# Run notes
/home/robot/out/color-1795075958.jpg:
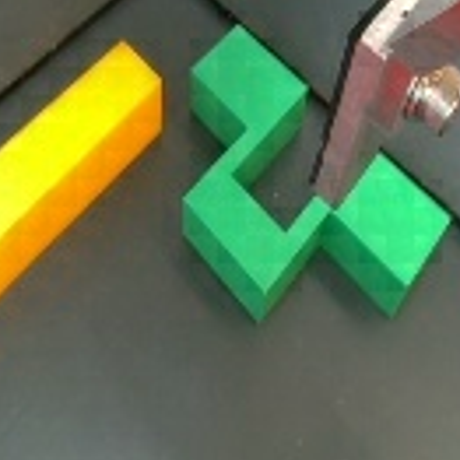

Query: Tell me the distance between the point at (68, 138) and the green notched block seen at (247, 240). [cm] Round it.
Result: ~11 cm
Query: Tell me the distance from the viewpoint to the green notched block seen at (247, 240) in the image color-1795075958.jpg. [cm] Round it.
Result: Roughly 30 cm from the viewpoint.
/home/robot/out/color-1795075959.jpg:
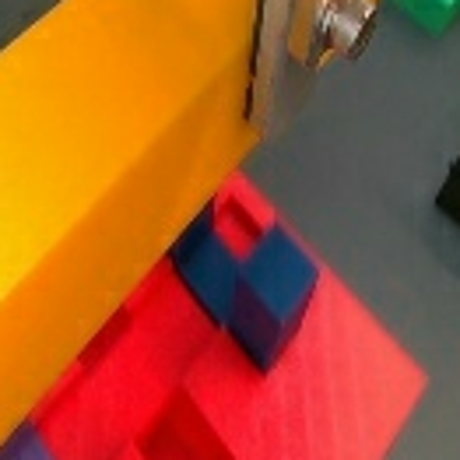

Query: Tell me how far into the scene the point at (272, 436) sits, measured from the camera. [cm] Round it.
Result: Looks like 30 cm.
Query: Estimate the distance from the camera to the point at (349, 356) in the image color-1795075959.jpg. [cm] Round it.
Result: 32 cm.
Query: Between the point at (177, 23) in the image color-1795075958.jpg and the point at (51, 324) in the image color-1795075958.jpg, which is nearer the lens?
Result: The closer one is the point at (51, 324) in the image color-1795075958.jpg.
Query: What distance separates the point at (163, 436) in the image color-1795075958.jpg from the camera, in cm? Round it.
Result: About 29 cm.
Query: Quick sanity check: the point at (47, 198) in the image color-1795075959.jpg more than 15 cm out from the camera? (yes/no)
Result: No
